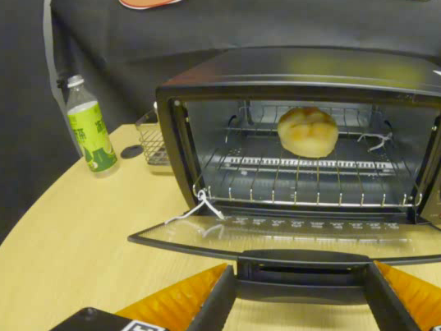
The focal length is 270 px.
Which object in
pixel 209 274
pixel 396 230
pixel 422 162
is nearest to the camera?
pixel 209 274

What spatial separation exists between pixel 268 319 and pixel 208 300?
0.139 metres

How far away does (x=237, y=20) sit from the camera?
0.534 metres

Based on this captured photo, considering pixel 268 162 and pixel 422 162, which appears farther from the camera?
pixel 268 162

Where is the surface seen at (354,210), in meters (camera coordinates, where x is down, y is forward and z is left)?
(0.058, 0.265, -0.145)

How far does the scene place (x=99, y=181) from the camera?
483 millimetres

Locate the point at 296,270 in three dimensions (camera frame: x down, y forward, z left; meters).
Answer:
(0.069, 0.137, -0.039)

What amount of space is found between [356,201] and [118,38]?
72.4 centimetres

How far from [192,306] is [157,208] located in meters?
0.291

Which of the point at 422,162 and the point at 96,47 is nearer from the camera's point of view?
the point at 422,162

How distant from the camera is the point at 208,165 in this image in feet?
1.068

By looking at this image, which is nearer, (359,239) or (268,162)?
(359,239)

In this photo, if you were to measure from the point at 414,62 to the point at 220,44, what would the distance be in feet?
1.399

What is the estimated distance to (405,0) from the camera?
0.390 m

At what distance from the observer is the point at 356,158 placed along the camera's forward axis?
32.2 cm

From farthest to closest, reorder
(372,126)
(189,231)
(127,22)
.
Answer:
(127,22), (372,126), (189,231)

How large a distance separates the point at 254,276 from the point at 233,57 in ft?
0.988

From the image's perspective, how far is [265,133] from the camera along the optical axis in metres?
0.427

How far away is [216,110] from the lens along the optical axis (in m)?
0.335

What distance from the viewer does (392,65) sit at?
245 millimetres

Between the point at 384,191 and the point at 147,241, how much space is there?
0.973 feet

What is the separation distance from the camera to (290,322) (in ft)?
0.639

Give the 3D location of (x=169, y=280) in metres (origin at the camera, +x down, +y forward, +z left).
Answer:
(0.139, 0.266, 0.063)
